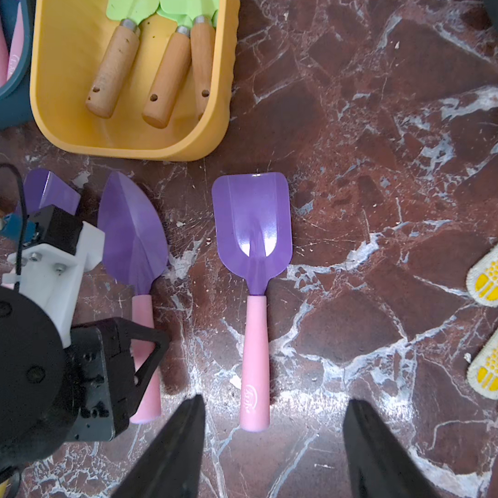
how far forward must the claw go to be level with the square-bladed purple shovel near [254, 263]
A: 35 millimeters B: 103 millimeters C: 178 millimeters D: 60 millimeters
C
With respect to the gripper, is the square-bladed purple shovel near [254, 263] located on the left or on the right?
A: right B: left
B
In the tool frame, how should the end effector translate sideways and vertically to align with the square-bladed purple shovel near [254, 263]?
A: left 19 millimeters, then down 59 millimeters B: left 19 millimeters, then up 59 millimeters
A
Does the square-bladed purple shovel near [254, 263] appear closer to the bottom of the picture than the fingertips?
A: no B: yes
A
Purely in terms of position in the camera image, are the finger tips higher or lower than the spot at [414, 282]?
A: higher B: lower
B
